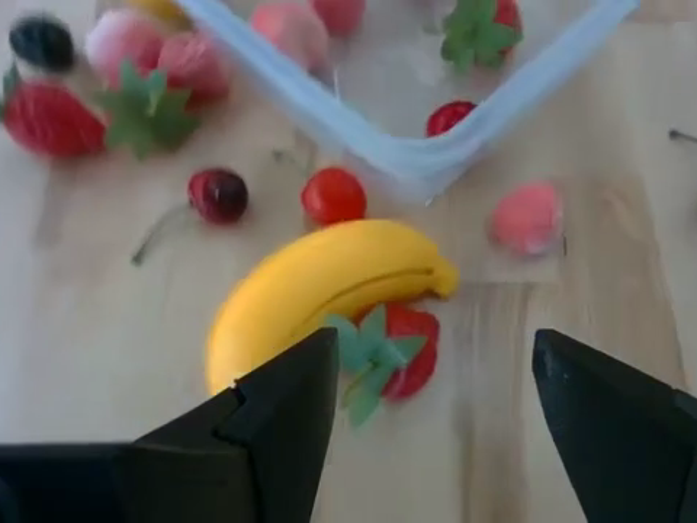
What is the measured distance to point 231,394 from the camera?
7.4 cm

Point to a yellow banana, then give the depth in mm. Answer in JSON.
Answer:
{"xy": [327, 291], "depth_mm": 159}

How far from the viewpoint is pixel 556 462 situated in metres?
0.157

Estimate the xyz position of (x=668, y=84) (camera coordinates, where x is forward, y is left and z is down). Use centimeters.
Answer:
(21.0, -15.4, -8.5)

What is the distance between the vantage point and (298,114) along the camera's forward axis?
0.728 ft

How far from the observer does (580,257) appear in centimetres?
18.4

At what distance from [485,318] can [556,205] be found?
1.99 inches

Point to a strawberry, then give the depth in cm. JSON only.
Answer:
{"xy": [394, 353], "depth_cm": 14.8}

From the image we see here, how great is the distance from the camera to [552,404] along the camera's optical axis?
9.2 cm

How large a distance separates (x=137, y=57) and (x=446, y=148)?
157 millimetres

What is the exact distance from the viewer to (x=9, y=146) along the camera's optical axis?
0.754 feet

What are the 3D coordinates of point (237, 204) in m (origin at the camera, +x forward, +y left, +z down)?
(0.194, 0.044, -0.023)

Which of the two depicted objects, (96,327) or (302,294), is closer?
(302,294)

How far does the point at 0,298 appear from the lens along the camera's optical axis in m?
0.202

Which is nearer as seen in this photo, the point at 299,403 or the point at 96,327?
the point at 299,403

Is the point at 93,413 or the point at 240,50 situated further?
the point at 93,413

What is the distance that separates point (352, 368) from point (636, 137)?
0.542 feet

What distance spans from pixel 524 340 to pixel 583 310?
27 millimetres

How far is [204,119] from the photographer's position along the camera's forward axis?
0.225 meters
